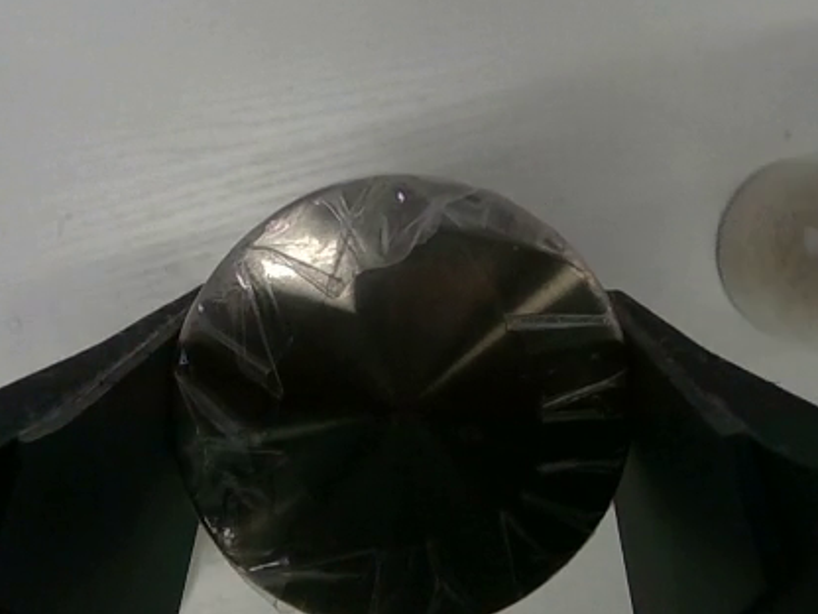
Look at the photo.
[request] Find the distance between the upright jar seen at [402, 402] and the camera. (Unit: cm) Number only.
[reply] 10.6
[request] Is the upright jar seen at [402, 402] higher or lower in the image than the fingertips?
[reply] lower
